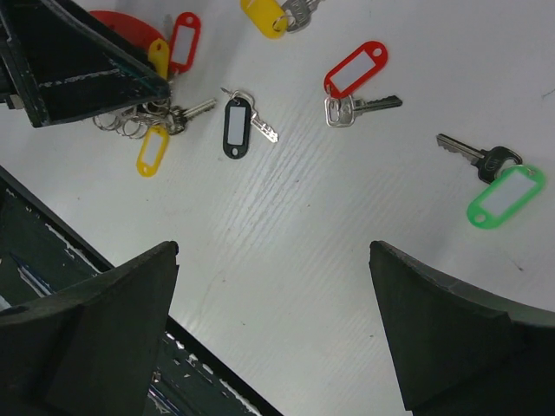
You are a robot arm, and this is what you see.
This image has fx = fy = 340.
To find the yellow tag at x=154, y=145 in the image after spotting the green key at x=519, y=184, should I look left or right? Left.
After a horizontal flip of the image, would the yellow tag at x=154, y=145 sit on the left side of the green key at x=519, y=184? No.
